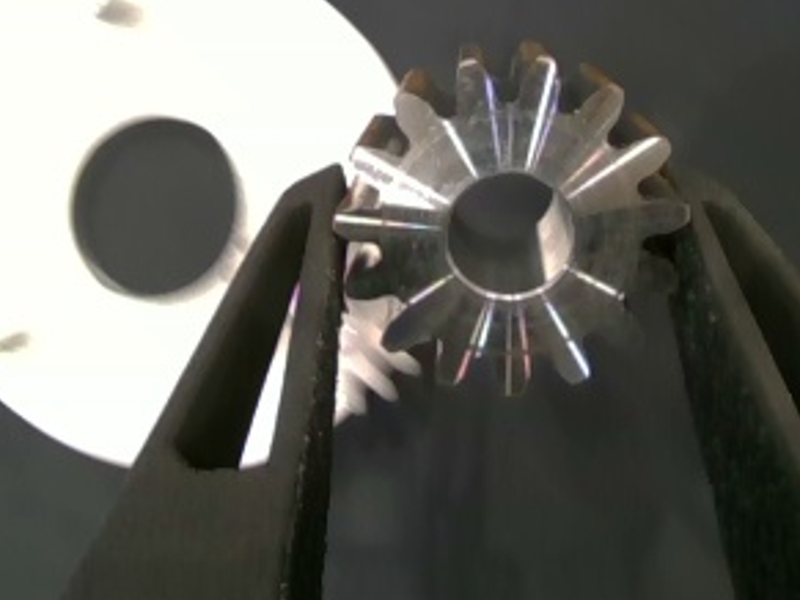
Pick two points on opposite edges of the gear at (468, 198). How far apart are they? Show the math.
Physical size ~ 3.7 cm
Opposite edges: (364, 138), (628, 291)
Size in the image = sqrt((628 - 364)**2 + (291 - 138)**2) = 305 px
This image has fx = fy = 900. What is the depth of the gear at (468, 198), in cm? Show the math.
Distance = focal length * physical size / size in the image = 900 * 3.7 / 305 = 10.9 cm
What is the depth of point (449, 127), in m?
0.105
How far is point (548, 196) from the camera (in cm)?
11.7
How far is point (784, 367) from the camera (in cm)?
9.5
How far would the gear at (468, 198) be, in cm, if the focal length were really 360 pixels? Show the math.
Distance = focal length * physical size / size in the image = 360 * 3.7 / 305 = 4.4 cm
